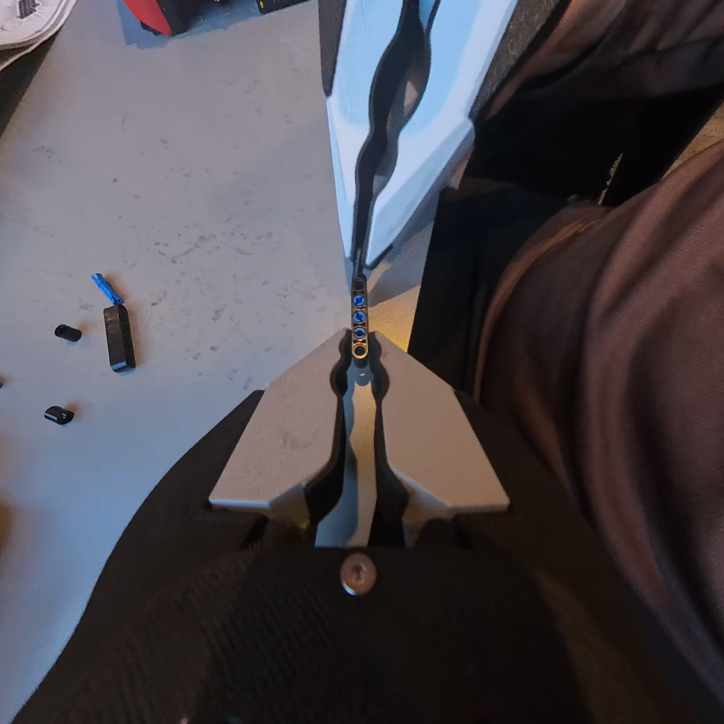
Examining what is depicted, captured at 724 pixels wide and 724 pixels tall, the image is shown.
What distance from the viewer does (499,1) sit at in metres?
0.10

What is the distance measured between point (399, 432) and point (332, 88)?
0.14m

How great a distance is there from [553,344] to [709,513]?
87mm

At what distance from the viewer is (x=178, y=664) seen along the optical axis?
0.134 feet

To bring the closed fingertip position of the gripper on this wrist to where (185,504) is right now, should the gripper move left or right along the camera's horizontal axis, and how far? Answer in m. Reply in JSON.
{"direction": "left", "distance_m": 0.037}

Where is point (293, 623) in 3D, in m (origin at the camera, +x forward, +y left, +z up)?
(0.044, 0.010, -0.038)

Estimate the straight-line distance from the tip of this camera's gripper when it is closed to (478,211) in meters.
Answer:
0.21

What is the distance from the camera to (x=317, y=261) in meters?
0.17

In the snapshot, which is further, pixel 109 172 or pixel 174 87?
pixel 174 87

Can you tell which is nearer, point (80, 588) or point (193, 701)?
point (193, 701)

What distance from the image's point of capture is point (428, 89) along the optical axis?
0.11 metres

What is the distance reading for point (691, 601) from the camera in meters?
0.10

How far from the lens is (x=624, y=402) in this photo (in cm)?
12.2

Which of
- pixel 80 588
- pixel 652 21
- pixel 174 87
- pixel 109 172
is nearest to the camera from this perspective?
pixel 80 588

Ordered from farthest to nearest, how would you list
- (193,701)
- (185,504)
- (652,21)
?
(652,21) > (185,504) > (193,701)

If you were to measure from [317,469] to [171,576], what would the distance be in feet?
0.10

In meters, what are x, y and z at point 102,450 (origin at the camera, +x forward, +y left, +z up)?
(0.151, 0.129, -0.044)

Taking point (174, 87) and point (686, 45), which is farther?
point (174, 87)

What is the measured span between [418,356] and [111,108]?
292 millimetres

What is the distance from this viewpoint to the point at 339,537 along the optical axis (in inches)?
5.25

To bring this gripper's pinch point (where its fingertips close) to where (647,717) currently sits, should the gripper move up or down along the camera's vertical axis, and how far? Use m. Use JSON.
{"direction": "down", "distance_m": 0.059}

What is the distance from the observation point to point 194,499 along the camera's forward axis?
0.07 meters

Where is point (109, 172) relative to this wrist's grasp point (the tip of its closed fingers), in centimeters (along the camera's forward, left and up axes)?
(5.3, 17.0, 11.3)

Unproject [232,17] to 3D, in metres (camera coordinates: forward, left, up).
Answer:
(0.244, 0.105, 0.278)

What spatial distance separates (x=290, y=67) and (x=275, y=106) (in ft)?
0.13

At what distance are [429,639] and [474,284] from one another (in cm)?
25.4

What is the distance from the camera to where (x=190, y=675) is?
0.131 feet
